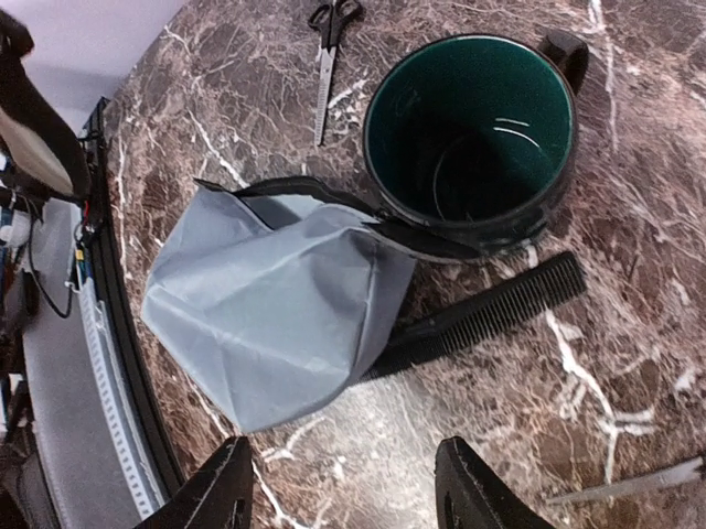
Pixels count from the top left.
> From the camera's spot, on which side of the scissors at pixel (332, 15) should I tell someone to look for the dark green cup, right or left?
Right
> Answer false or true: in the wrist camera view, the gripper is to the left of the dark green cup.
True
